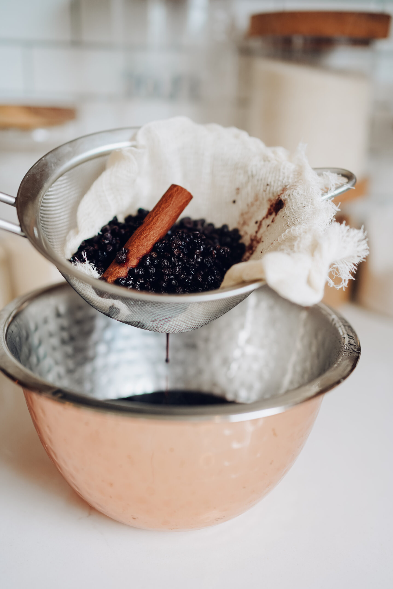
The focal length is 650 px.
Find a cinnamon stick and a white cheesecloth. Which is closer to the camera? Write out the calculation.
Cinnamon stick: pixel (149, 232), depth ≈ 40.4 cm
White cheesecloth: pixel (234, 201), depth ≈ 45.6 cm
Compare the depths: 40.4 < 45.6
Answer: cinnamon stick
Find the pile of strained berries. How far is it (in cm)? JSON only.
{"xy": [168, 255], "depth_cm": 39.4}
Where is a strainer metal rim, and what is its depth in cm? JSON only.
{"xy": [52, 174], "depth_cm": 41.5}
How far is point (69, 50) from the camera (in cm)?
63.7
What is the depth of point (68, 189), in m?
0.439
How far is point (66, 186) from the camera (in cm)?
43.7
